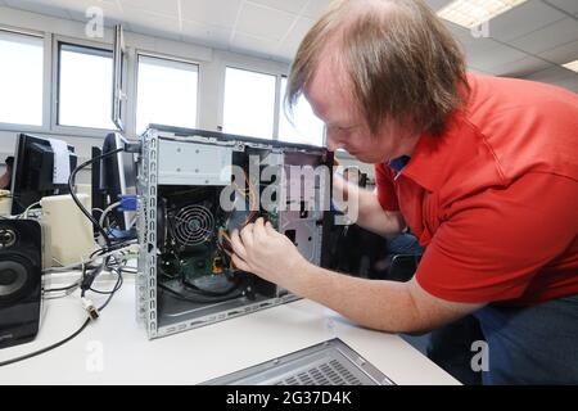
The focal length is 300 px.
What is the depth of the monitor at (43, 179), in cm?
112.0
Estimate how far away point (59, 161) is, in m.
1.296
